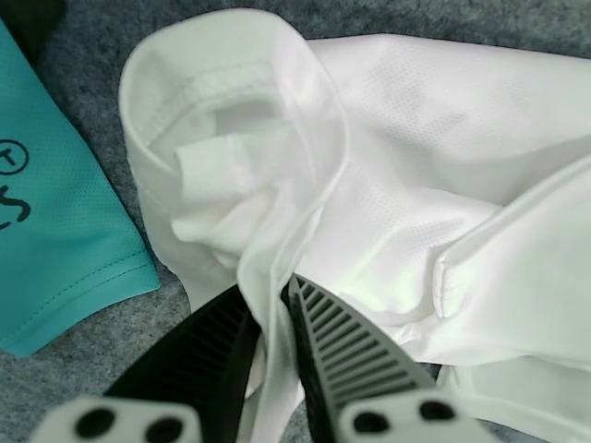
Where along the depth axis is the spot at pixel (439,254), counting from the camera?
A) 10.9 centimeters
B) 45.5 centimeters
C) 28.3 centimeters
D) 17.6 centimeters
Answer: D)
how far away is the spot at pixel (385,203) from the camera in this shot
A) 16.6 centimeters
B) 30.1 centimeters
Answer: A)
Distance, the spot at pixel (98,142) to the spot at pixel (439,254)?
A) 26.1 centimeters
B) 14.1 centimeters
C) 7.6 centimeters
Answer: B)
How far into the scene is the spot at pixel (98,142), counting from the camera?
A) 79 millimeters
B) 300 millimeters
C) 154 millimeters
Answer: C)
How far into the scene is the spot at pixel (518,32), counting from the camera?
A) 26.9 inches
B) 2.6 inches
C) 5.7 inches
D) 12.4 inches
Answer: C)
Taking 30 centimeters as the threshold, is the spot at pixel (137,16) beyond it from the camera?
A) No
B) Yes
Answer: A)
